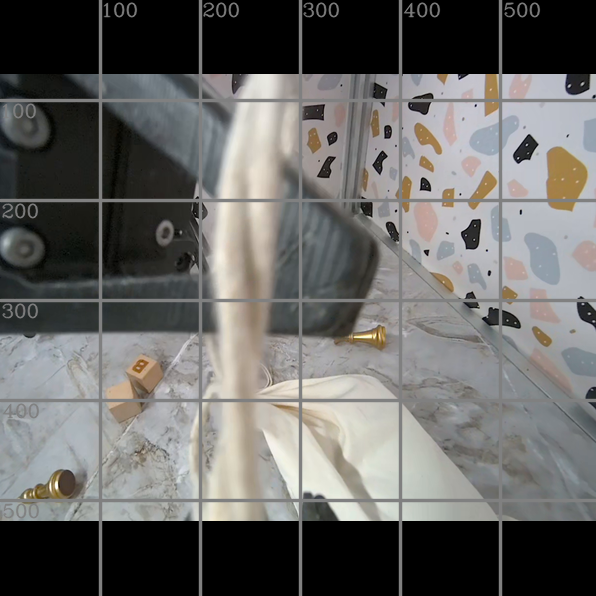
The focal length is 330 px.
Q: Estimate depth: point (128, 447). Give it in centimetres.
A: 35.2 centimeters
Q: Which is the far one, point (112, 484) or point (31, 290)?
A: Point (112, 484)
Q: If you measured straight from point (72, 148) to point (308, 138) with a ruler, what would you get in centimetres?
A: 65.1 centimeters
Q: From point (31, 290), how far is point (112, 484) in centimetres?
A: 35.5 centimeters
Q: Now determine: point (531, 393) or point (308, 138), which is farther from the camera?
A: Point (308, 138)
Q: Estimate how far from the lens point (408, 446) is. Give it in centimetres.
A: 27.3 centimeters
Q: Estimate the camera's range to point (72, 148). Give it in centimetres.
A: 6.0 centimeters
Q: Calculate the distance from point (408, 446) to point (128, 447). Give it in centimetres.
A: 29.6 centimeters
